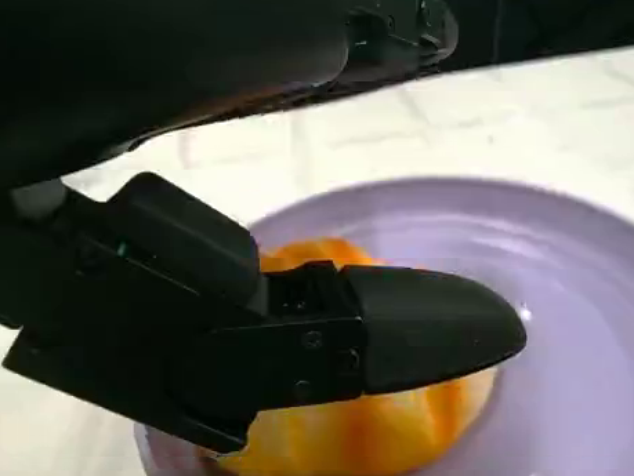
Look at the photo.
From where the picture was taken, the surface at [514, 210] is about 25.2 centimeters away.
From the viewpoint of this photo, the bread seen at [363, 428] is 15.7 centimeters away.
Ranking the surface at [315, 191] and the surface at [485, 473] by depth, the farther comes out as the surface at [315, 191].
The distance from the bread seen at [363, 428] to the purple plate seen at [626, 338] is 11.2 centimeters.
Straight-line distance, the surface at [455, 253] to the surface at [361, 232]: 4.6 centimeters.
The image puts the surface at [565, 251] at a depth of 23.4 centimeters.
